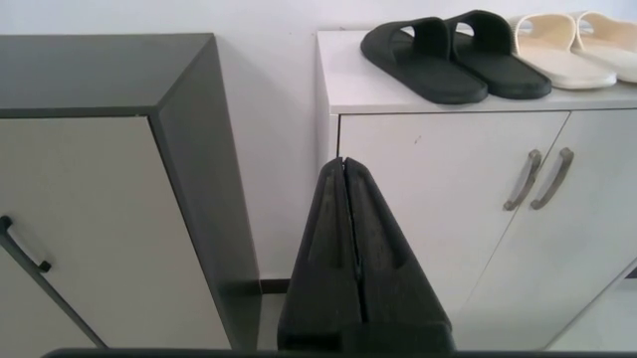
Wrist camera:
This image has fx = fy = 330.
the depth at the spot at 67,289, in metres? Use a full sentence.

The depth of the spot at 67,289 is 0.473m.

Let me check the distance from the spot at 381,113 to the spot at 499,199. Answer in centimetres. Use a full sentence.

A string stretched from the spot at 381,113 to the spot at 499,199 would measure 21.5cm.

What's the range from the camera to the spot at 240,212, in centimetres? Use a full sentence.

The range from the camera to the spot at 240,212 is 65.8cm.

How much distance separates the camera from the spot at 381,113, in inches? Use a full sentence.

From the lens, the spot at 381,113 is about 13.1in away.

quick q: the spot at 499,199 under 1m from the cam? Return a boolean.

true

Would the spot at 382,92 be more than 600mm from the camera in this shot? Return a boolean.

false

